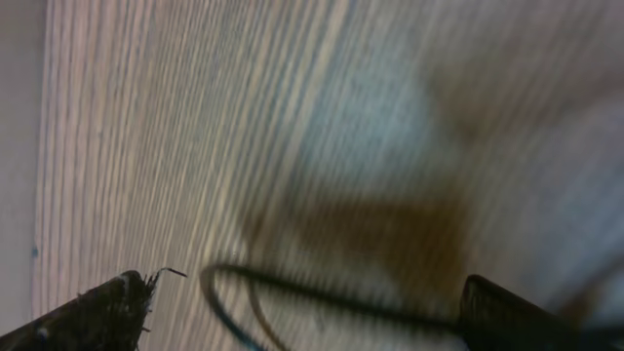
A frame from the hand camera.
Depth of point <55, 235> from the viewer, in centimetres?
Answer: Approx. 21.4 cm.
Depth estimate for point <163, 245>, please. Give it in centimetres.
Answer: Approx. 17.3 cm.
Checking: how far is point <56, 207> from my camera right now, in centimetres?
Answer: Approx. 20.8 cm.
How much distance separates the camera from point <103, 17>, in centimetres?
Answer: Approx. 16.5 cm.
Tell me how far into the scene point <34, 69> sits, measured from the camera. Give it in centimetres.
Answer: Approx. 18.1 cm.
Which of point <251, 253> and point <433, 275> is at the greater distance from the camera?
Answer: Point <251, 253>.
